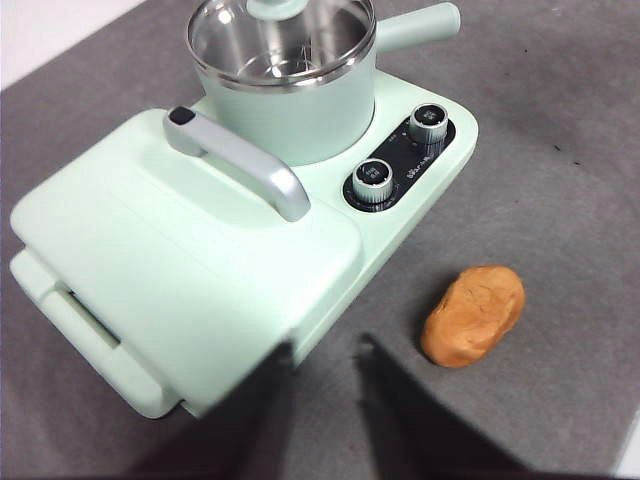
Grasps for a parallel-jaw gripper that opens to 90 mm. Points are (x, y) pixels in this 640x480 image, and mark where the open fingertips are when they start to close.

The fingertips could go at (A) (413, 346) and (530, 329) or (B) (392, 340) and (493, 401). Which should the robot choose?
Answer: A

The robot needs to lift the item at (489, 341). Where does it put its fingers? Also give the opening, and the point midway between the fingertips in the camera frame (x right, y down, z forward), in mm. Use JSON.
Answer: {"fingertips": [[430, 295], [515, 351]], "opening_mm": 73, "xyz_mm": [111, 63, 351]}

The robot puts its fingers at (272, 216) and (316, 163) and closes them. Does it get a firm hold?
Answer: No

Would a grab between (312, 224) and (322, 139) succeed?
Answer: No

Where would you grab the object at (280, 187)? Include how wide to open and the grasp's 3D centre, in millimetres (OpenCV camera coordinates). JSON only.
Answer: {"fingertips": [[202, 188], [255, 141]], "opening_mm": 60, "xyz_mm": [-77, -60, 358]}

